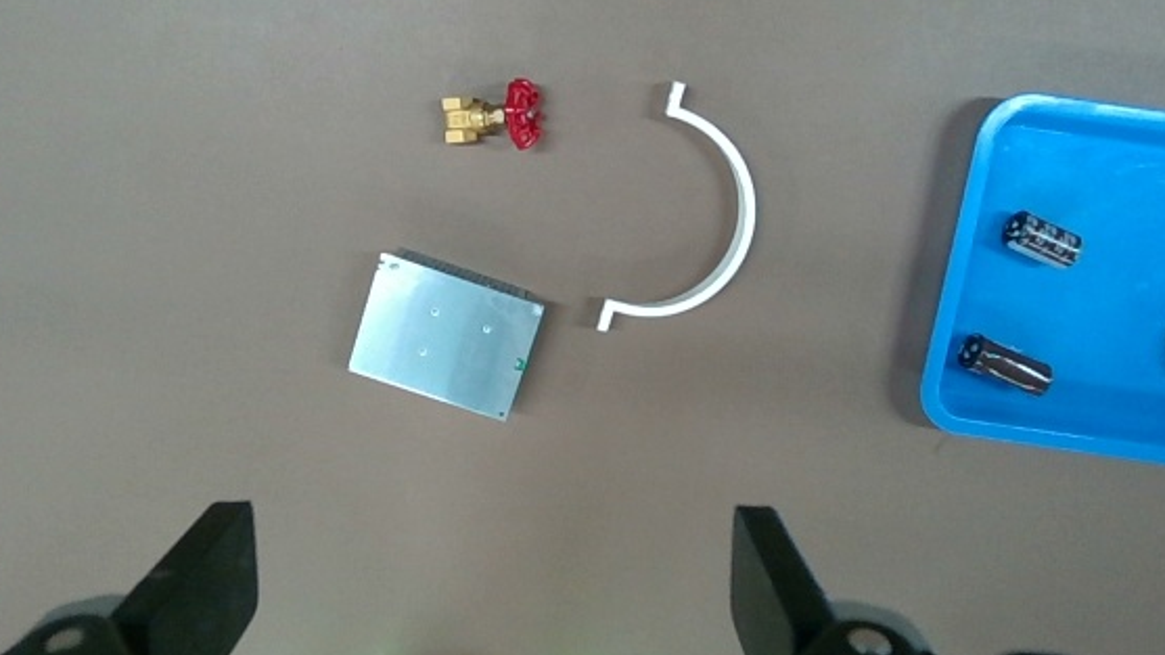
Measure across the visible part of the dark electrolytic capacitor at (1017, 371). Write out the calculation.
Real span ≈ 6.9 cm
Edges: (963, 347), (1049, 385)
Span in pixels = sqrt((1049 - 963)^2 + (385 - 347)^2) = 94 px
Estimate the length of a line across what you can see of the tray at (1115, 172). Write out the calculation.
Real span ≈ 26.0 cm
Edges: (1060, 446), (1108, 106)
Span in pixels = sqrt((1108 - 1060)^2 + (446 - 106)^2) = 343 px
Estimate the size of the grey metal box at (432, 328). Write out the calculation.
Real span ≈ 12.9 cm
Edges: (366, 307), (527, 359)
Span in pixels = sqrt((527 - 366)^2 + (359 - 307)^2) = 169 px
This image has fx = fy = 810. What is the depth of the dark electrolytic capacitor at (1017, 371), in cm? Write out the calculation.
Depth = focal length * real span / span in pixels = 810 * 6.9 / 94 = 59.5 cm
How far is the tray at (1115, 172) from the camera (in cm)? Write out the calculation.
Depth = focal length * real span / span in pixels = 810 * 26.0 / 343 = 61.4 cm
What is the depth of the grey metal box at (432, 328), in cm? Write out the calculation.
Depth = focal length * real span / span in pixels = 810 * 12.9 / 169 = 61.8 cm
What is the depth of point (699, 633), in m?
0.696
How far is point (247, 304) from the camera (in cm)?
66.3
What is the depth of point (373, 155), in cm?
63.9
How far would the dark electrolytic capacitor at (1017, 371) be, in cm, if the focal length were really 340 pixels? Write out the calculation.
Depth = focal length * real span / span in pixels = 340 * 6.9 / 94 = 25.0 cm
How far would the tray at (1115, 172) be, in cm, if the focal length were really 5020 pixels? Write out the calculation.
Depth = focal length * real span / span in pixels = 5020 * 26.0 / 343 = 380.5 cm
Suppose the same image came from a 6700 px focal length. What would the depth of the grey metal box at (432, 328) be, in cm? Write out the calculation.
Depth = focal length * real span / span in pixels = 6700 * 12.9 / 169 = 511.4 cm
